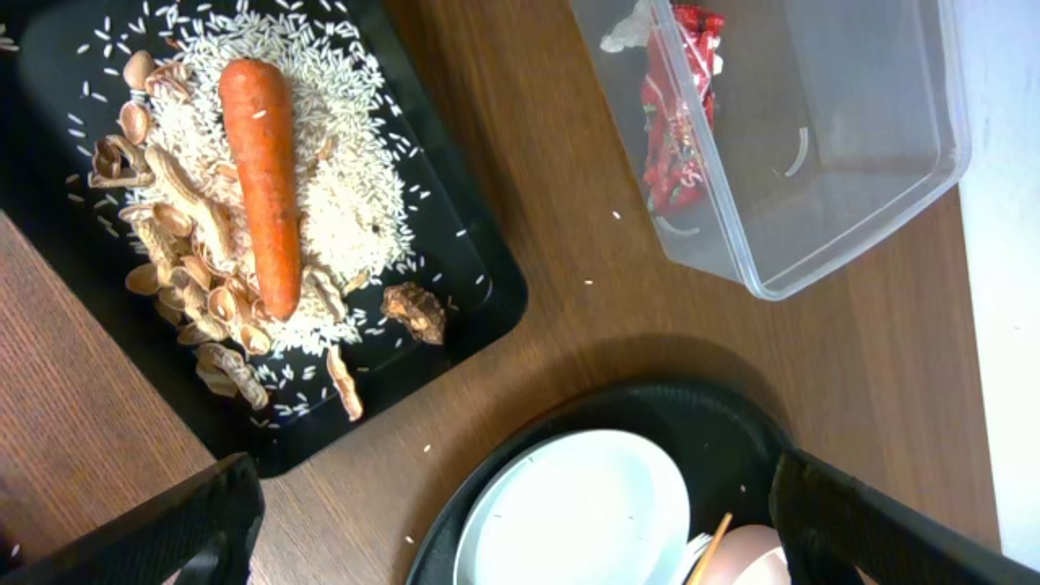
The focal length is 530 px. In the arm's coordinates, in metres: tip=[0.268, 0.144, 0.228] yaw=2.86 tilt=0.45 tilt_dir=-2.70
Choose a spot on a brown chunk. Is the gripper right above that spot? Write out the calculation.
Brown chunk: at (413, 307)
Going straight down, the gripper lands at: (383, 287)
Offset right in the image: about 0.016 m
Offset up in the image: about -0.011 m
Image right, in the arm's axes = (cos(yaw), sin(yaw)) = (cos(2.86), sin(2.86)) = (-0.961, 0.278)
Image up, in the arm's axes = (-sin(yaw), cos(yaw)) = (-0.278, -0.961)
Move = offset right * image right + offset up * image up = 0.016 * (-0.961, 0.278) + (-0.011) * (-0.278, -0.961) = (-0.012, 0.015) m
New position = tip + move = (0.268, 0.144) + (-0.012, 0.015) = (0.256, 0.159) m
Length of the move = sqrt((-0.012)^2 + 0.015^2) = 0.019 m
Lined up (within 0.02 m)? 0.019 < 0.02, so yes
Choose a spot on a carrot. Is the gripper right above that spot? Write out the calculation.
Carrot: at (254, 88)
Going straight down, the gripper lands at: (383, 287)
Offset right in the image: about -0.061 m
Offset up in the image: about 0.102 m
Image right, in the arm's axes = (cos(yaw), sin(yaw)) = (cos(2.86), sin(2.86)) = (-0.961, 0.278)
Image up, in the arm's axes = (-sin(yaw), cos(yaw)) = (-0.278, -0.961)
Move = offset right * image right + offset up * image up = -0.061 * (-0.961, 0.278) + 0.102 * (-0.278, -0.961) = (0.030, -0.115) m
New position = tip + move = (0.268, 0.144) + (0.030, -0.115) = (0.298, 0.029) m
Length of the move = sqrt(0.030^2 + (-0.115)^2) = 0.119 m
Lined up (within 0.02 m)? 0.119 >= 0.02, so no
